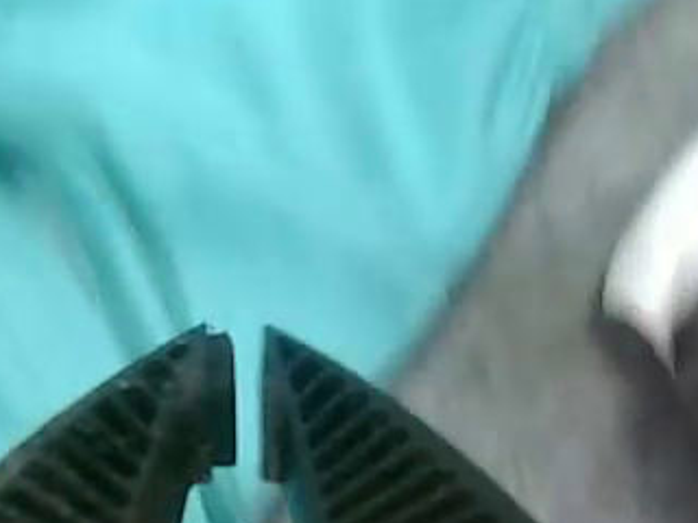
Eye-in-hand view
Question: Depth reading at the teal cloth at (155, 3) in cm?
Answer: 18.6 cm

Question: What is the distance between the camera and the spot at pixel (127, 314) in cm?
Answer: 19.9 cm

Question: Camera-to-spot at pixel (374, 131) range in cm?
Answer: 20.0 cm

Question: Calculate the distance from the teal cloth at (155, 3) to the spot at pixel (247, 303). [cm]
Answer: 6.3 cm

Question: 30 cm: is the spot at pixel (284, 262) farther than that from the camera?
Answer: no

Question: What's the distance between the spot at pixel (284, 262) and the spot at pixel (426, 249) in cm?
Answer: 3.0 cm

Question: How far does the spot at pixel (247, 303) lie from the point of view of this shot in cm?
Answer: 20.3 cm

